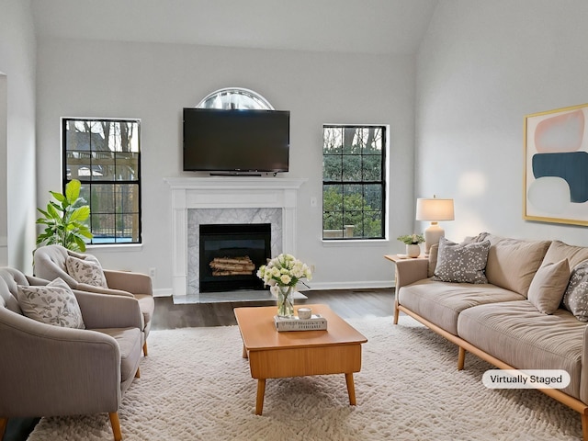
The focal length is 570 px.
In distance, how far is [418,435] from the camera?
119 inches

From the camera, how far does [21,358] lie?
9.26 feet

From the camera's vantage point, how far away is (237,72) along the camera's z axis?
6.82m

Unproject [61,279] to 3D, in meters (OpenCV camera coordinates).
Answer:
(-1.47, 0.37, 3.58)

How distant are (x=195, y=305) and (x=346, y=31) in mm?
3694

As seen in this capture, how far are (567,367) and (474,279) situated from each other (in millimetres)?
1944

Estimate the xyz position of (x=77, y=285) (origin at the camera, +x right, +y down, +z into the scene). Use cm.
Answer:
(-146, 44, 384)

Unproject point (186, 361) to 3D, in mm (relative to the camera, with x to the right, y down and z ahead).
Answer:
(-805, 1052, 4230)

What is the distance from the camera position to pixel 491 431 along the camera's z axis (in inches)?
121

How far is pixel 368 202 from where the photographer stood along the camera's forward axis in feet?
24.2

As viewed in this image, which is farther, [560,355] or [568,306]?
[568,306]

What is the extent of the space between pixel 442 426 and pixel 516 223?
264cm

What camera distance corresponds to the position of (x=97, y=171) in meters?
6.63

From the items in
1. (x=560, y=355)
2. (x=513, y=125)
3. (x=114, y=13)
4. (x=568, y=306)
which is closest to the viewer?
(x=560, y=355)

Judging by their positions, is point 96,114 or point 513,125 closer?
point 513,125

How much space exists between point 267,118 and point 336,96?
0.96m

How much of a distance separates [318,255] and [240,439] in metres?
4.32

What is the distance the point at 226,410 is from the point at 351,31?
5.00m

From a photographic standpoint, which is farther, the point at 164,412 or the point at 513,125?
the point at 513,125

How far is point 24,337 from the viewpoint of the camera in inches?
111

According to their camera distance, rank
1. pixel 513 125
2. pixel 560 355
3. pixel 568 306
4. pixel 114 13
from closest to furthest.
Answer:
pixel 560 355 → pixel 568 306 → pixel 513 125 → pixel 114 13

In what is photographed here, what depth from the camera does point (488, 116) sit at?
563 centimetres

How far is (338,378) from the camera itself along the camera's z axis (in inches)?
151
